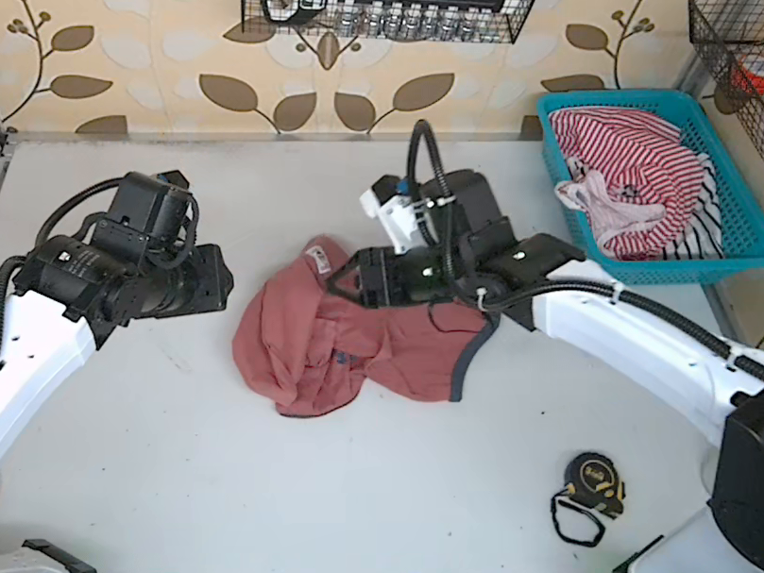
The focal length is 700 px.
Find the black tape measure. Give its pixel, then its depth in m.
(571, 500), 0.835 m
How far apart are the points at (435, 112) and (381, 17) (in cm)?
37.5
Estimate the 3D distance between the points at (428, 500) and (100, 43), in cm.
82.1
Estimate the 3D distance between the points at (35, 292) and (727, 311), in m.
1.034
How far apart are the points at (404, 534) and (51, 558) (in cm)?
40.2
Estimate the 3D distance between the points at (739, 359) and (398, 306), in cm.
32.4
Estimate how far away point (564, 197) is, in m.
0.992
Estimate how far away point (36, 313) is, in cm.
50.7
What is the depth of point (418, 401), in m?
0.920
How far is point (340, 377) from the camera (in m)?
0.925
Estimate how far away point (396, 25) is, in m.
0.898
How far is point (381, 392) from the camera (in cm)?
92.9
